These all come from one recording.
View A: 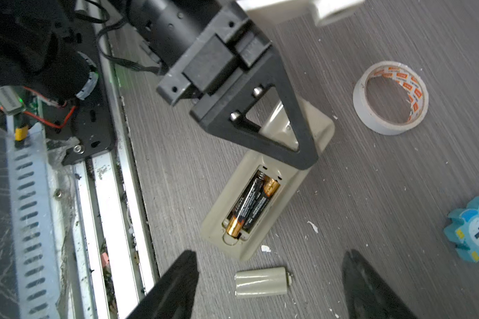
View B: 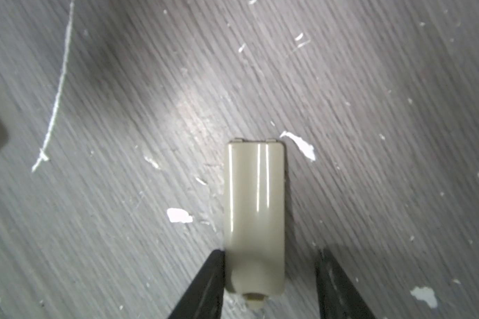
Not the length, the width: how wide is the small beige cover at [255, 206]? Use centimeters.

About 2.4 cm

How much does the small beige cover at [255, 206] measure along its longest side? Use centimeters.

About 6.2 cm

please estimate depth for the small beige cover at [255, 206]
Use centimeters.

About 8.8 cm

